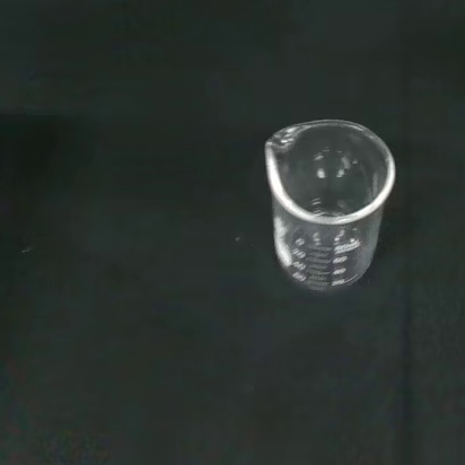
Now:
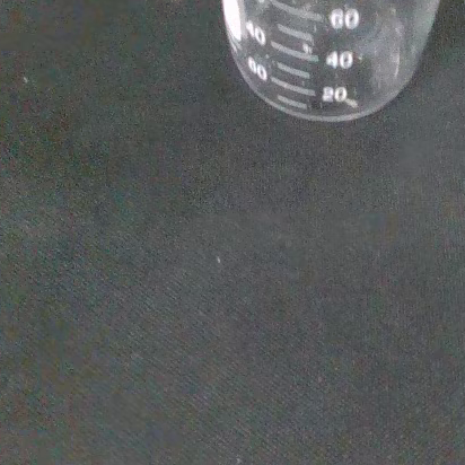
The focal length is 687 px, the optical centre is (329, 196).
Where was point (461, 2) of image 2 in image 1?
[387, 238]
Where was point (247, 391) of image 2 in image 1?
[264, 448]
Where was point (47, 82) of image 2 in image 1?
[171, 282]
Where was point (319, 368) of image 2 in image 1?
[299, 438]
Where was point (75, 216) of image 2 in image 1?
[184, 355]
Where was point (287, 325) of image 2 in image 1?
[284, 416]
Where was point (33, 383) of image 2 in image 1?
[164, 439]
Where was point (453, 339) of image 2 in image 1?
[365, 426]
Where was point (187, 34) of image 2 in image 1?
[242, 255]
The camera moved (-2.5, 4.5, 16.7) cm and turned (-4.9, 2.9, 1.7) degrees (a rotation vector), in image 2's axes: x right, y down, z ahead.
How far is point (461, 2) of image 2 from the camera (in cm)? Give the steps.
Same point in image 1: (387, 238)
Lens distortion: small
Without the rotation = (387, 238) rotated by (4.9, -2.9, -1.7) degrees = (352, 178)
Parallax in y = 178 - 2 = 176 px
Pixels from centre = 178 - 196 = -18 px
Depth = (focal length * move down - pixels from centre * move ahead) / parallax = (687 * 4.5 - (-18) * 16.7) / 176 = (3091.5 - (-300.6)) / 176 = 3392.1 / 176 = 19.3 cm
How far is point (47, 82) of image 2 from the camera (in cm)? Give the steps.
Same point in image 1: (171, 282)
Lens distortion: small
Without the rotation = (171, 282) rotated by (4.9, -2.9, -1.7) degrees = (137, 229)
Parallax in y = 229 - 82 = 147 px
Pixels from centre = 229 - 196 = 33 px
Depth = (focal length * move down - pixels from centre * move ahead) / parallax = (687 * 4.5 - 33 * 16.7) / 147 = (3091.5 - 551.1) / 147 = 2540.4 / 147 = 17.3 cm
